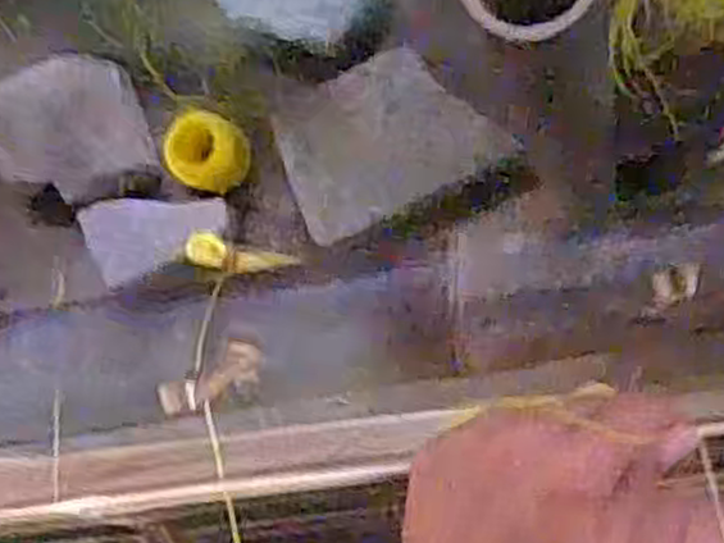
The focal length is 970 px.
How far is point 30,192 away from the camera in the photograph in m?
1.38

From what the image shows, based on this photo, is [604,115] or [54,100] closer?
[604,115]

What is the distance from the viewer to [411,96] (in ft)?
4.24

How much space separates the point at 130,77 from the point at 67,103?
0.298ft

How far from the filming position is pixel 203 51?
4.486 feet

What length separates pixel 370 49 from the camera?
130.9 centimetres

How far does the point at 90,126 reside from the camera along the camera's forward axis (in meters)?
1.38

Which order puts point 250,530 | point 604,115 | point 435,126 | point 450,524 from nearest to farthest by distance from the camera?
point 450,524, point 250,530, point 604,115, point 435,126

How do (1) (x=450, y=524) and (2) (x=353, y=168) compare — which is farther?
(2) (x=353, y=168)

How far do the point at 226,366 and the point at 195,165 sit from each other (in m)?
0.97

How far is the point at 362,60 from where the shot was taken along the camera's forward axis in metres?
1.32

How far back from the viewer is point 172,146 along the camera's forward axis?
137.6 cm

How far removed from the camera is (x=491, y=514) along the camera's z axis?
32.7 cm

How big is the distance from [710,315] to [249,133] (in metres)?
1.03

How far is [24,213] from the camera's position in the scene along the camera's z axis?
1.39m

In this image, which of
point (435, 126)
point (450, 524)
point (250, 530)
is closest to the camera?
point (450, 524)

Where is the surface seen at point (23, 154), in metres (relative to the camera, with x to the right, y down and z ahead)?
(-0.448, -0.151, 1.377)

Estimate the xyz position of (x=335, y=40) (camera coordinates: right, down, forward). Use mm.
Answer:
(-31, -297, 1321)

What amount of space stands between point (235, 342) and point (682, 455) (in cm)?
19.5

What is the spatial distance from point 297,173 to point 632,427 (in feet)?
3.42

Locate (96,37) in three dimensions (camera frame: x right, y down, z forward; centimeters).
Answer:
(-34.8, -30.5, 138.0)

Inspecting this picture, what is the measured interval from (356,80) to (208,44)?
0.21 m

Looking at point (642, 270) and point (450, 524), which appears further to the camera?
point (642, 270)
